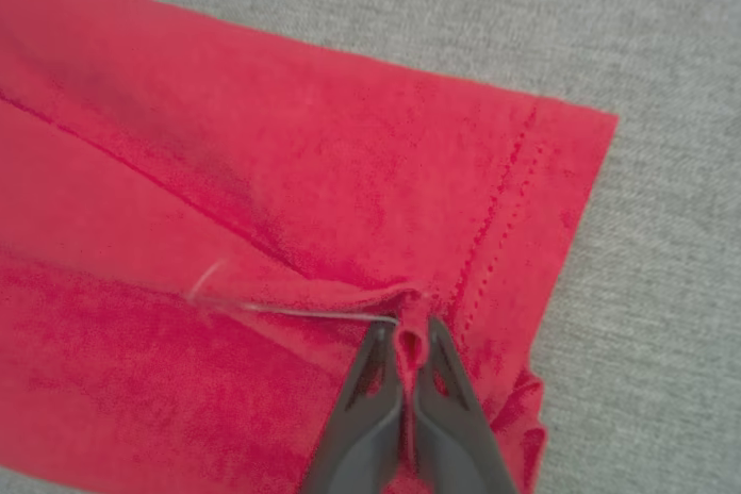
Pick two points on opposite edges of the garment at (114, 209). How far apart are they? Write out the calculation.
Physical size: about 12.7 cm
Opposite edges: (37, 475), (174, 8)
Size in the image = sqrt((174 - 37)^2 + (475 - 8)^2) = 487 px
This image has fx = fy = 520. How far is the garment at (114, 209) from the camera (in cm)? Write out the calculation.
Depth = focal length * physical size / size in the image = 520 * 12.7 / 487 = 13.6 cm
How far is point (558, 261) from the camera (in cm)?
11.2
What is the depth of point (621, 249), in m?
0.114
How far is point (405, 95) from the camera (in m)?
0.121
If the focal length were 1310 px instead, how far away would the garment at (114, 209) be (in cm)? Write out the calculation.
Depth = focal length * physical size / size in the image = 1310 * 12.7 / 487 = 34.2 cm
